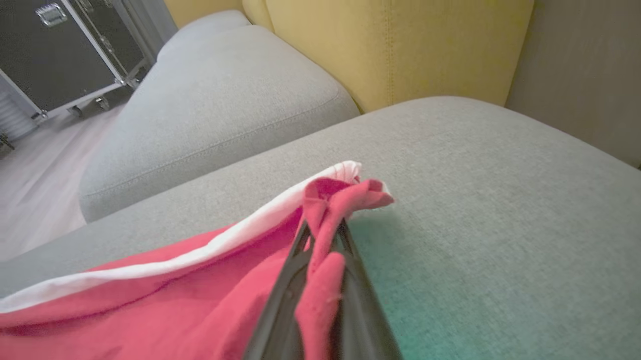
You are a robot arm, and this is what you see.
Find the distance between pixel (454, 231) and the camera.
Close to 6.9 in.
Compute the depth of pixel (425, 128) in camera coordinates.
Somewhere near 11.1 in.
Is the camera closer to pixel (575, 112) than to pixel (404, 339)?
No.
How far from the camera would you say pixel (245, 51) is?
About 28.0 in.
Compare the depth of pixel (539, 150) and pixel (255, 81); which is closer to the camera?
That would be pixel (539, 150).
